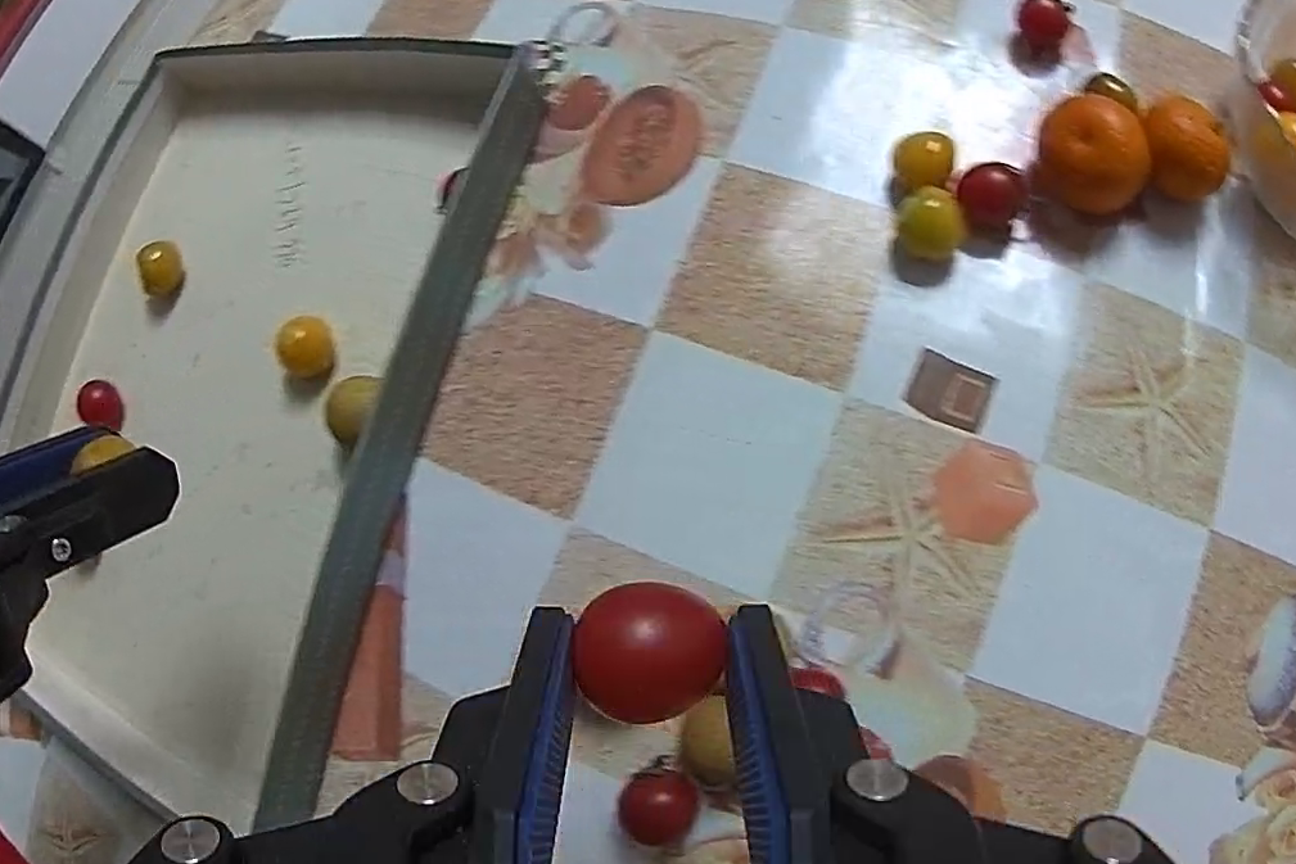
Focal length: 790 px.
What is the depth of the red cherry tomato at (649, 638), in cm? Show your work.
Actual size ≈ 2.1 cm
Opposite edges: (649, 582), (649, 722)
Apparent size = 722 − 582 = 140 px
Depth = focal length × actual size / apparent size = 790 × 2.1 / 140 = 11.8 cm
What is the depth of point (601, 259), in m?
0.259
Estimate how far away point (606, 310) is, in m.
0.254
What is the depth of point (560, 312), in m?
0.258
